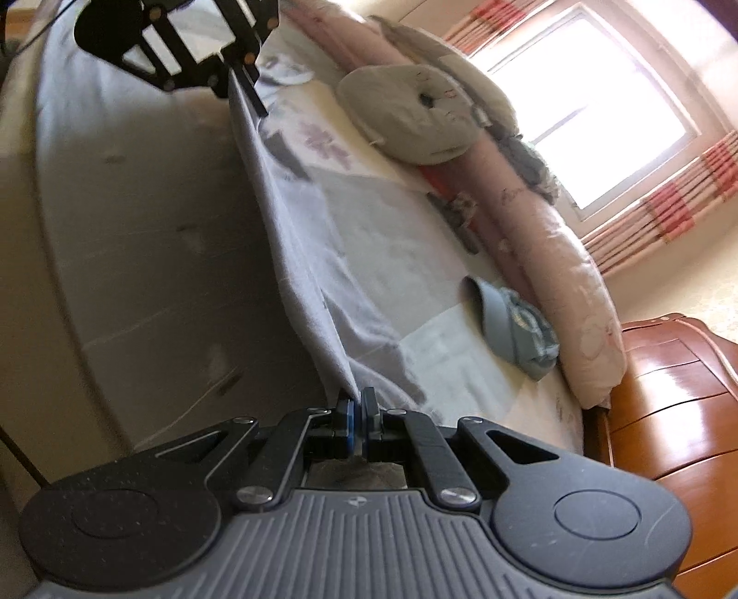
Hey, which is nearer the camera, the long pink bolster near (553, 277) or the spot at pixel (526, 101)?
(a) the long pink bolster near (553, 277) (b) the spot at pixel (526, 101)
a
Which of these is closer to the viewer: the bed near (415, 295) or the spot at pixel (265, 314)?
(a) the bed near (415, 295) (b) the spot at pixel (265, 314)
b
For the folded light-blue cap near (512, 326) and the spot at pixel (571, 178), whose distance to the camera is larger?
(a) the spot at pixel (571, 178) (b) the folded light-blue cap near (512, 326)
a
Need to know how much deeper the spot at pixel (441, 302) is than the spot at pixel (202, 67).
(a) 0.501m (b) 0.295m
b
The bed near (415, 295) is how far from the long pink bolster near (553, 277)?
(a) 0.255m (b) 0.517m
b
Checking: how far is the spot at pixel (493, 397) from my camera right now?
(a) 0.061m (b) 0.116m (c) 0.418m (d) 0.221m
c
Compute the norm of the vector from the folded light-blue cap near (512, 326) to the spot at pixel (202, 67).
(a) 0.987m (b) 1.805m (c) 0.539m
c
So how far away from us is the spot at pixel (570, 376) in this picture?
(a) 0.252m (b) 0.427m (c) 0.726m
c
